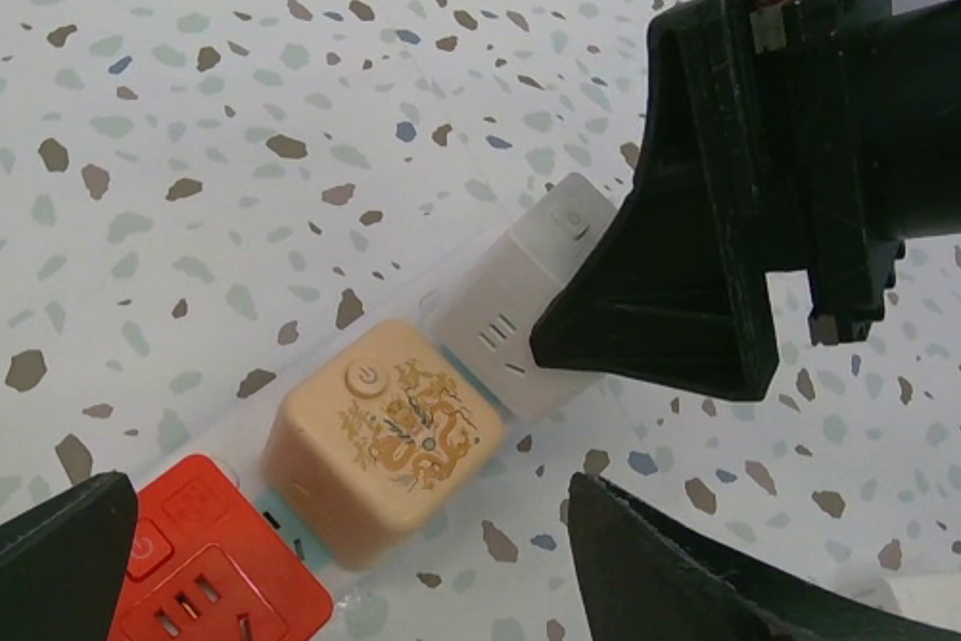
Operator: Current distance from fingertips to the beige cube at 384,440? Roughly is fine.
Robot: roughly 8 centimeters
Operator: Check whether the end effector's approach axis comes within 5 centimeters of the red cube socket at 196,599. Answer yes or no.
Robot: no
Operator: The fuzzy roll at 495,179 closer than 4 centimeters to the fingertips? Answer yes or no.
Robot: fuzzy roll not found
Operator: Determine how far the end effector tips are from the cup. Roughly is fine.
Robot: not in the image
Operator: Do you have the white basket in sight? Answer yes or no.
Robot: no
